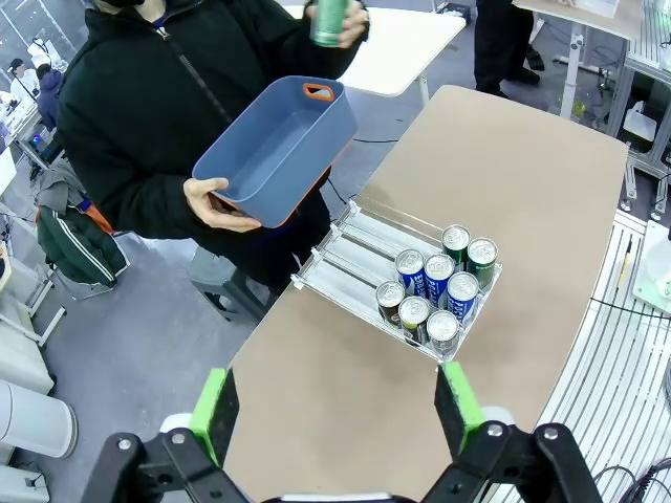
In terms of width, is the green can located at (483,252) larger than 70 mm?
no
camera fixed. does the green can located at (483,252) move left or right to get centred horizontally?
left
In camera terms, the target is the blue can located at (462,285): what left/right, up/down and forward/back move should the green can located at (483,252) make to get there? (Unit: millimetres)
left 45 mm, down 55 mm, back 20 mm
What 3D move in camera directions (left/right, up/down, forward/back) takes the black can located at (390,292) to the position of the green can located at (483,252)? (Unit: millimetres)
right 158 mm, up 70 mm, back 30 mm
